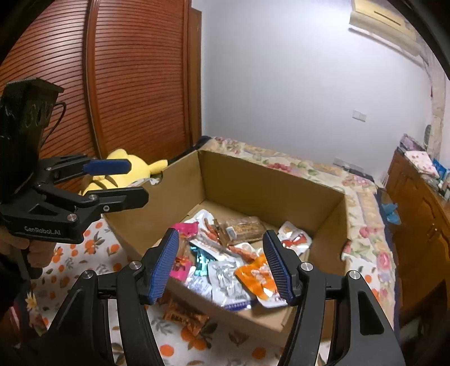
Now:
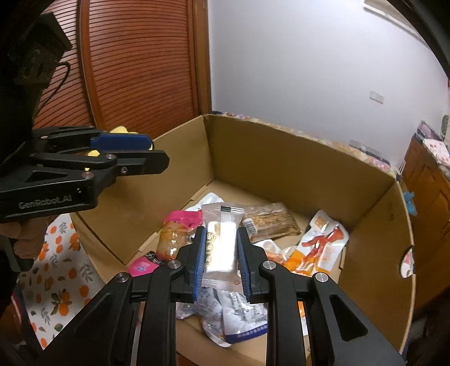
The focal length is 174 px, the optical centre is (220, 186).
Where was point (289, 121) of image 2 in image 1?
[275, 143]
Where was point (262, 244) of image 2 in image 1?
[241, 246]
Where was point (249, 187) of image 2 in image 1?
[232, 205]
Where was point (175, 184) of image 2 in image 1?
[176, 202]
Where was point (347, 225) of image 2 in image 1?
[310, 232]
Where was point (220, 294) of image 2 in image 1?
[211, 277]
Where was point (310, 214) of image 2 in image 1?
[279, 225]
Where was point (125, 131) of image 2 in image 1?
[122, 154]
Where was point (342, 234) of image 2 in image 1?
[305, 239]
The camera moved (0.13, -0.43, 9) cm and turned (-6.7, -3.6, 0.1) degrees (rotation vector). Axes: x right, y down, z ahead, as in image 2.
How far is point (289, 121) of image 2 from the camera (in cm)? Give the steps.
Match in image 1: (275, 143)
Lens distortion: too large to triangulate
Depth ≈ 178.2 cm
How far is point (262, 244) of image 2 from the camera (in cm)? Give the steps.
Match in image 1: (241, 246)
Lens distortion: small
Without the rotation = (241, 246) rotated by (6.7, 3.6, -0.1) degrees = (251, 224)
Shift in y = 224 - 244 = -20 px
Pixels from centre = 224 - 186 = 38 px
Depth = (focal length · move down - pixels from centre · move ahead) / shift = (174 · (-0.43) - 38 · 9) / (-20) = (-74.82 - 342) / (-20) = -416.82 / (-20) = 20.8 cm
